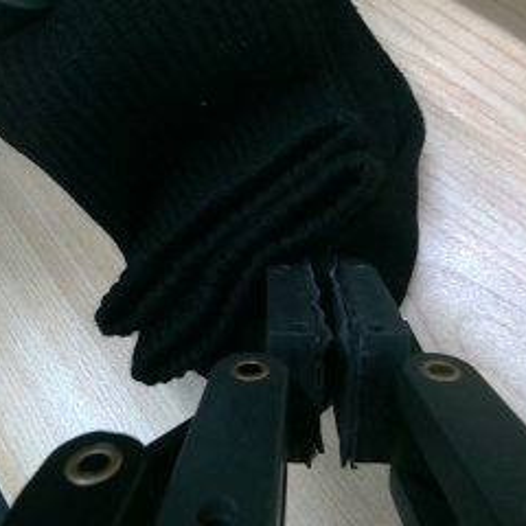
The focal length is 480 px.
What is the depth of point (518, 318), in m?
0.113
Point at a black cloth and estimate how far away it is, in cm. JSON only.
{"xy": [215, 115], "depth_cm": 9.4}
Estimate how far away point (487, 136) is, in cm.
12.5
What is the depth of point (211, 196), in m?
0.094
